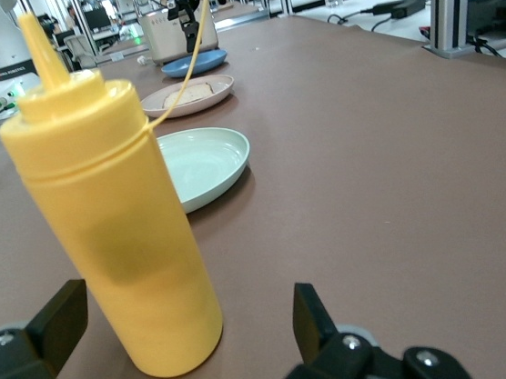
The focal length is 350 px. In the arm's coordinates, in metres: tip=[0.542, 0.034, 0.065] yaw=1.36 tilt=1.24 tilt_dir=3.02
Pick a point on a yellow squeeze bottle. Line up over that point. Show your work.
Yellow squeeze bottle: pixel (80, 142)
Spot straight below the gripper: below the image
Gap right in the image: about -0.022 m
Gap up in the image: about 0.006 m
Image right, in the arm's axes = (cos(yaw), sin(yaw)) = (cos(1.36), sin(1.36)) = (0.209, 0.978)
Image up, in the arm's axes = (-sin(yaw), cos(yaw)) = (-0.978, 0.209)
Move = gap right * image right + gap up * image up = -0.022 * (0.209, 0.978) + 0.006 * (-0.978, 0.209) = (-0.010, -0.020) m
New position = tip + move = (0.542, 0.034) + (-0.010, -0.020) = (0.532, 0.014) m
Length of the move = sqrt((-0.010)^2 + (-0.020)^2) = 0.022 m
Already lined up (within 0.02 m)? 0.022 >= 0.02, so no
